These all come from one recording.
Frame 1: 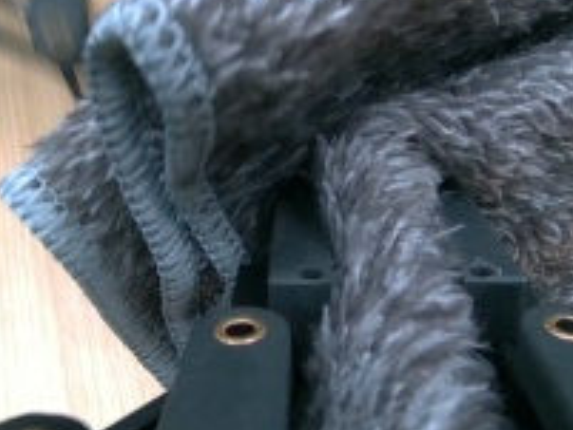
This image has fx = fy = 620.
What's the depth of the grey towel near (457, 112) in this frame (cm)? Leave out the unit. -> 8.8
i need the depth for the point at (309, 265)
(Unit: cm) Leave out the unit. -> 8.0
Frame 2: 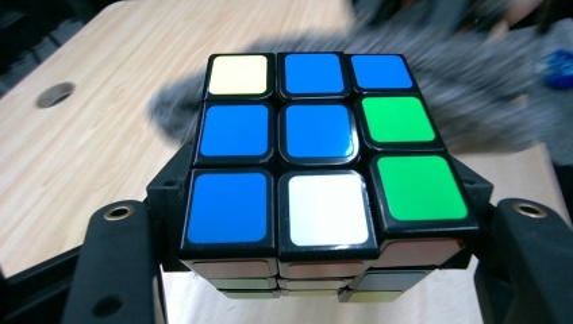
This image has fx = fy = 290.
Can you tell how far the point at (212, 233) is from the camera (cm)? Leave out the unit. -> 6.5
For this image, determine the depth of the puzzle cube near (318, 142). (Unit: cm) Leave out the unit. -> 7.8
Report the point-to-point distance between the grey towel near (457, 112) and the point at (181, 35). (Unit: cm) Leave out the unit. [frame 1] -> 4.1
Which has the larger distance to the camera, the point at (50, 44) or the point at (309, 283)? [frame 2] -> point at (50, 44)
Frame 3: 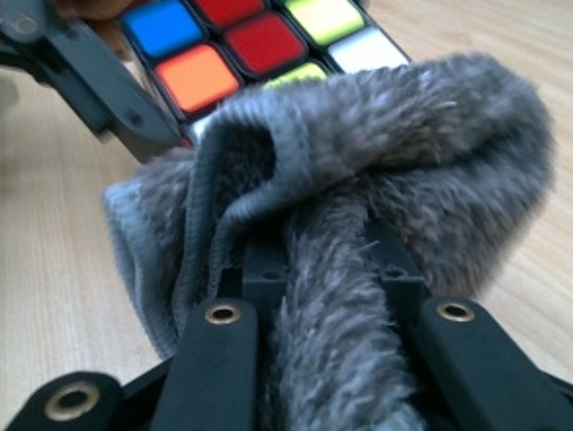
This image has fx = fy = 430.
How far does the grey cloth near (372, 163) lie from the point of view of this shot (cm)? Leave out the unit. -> 9.3
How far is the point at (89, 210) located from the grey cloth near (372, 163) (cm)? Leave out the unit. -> 21.1
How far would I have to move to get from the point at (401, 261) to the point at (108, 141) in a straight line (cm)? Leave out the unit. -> 27.8
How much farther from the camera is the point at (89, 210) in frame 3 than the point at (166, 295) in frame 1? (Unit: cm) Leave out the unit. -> 15.8
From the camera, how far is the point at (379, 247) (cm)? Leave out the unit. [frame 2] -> 6.7
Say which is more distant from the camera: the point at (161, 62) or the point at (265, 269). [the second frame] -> point at (161, 62)
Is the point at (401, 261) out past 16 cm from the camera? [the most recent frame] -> no
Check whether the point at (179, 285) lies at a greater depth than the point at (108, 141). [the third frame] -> no
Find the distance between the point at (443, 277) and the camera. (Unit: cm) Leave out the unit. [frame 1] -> 7.4
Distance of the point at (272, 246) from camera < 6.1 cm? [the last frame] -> no
